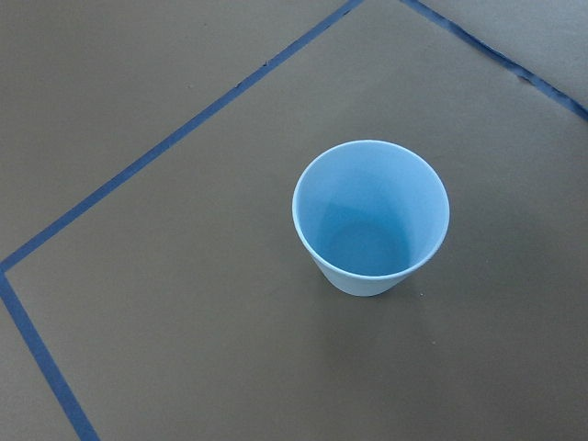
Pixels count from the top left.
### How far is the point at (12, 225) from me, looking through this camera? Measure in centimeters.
32.7 cm

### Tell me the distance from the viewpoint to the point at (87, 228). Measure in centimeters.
31.9 cm

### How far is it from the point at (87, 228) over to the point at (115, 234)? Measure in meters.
0.024 m

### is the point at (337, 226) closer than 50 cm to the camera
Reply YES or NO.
YES

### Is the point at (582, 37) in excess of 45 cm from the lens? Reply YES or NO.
NO

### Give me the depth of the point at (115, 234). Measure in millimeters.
314 mm

